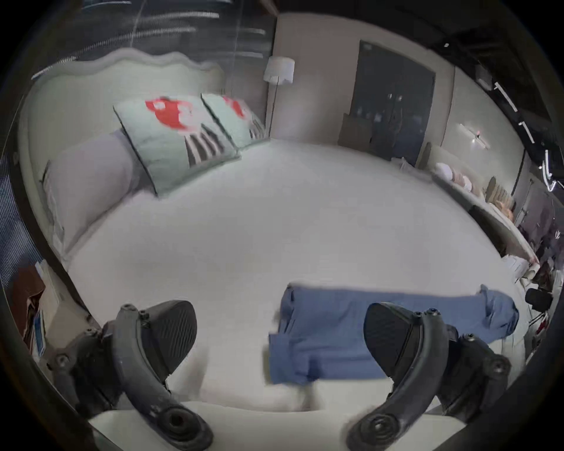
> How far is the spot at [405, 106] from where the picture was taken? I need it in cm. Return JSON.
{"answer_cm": 179.6}
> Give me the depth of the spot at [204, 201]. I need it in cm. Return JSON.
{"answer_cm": 38.1}
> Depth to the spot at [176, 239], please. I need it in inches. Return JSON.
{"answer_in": 10.7}
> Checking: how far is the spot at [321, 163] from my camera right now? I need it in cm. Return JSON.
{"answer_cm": 72.5}
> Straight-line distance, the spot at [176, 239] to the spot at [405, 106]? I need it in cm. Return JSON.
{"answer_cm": 337.3}
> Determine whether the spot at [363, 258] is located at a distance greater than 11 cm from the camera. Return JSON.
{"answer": true}
